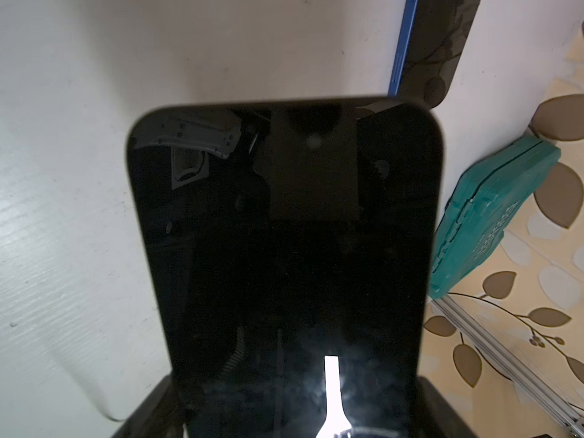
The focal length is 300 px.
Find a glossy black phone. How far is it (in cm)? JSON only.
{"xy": [287, 197], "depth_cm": 7.4}
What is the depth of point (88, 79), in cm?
11.3
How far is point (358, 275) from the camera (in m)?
0.08
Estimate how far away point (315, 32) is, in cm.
15.9
